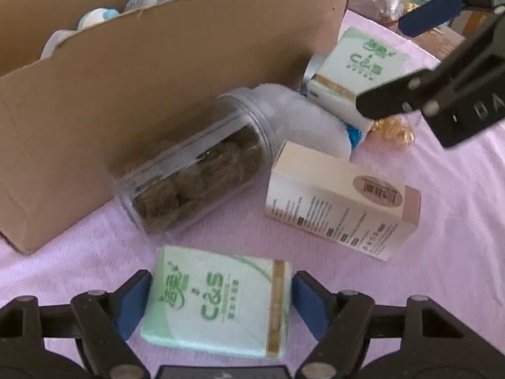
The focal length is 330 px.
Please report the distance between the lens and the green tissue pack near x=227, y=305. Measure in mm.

130 mm

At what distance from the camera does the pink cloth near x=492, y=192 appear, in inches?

8 in

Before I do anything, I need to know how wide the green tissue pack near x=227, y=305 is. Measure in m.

0.06 m

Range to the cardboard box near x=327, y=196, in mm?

147 mm

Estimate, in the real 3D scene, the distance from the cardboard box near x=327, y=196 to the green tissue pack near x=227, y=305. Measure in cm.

7 cm

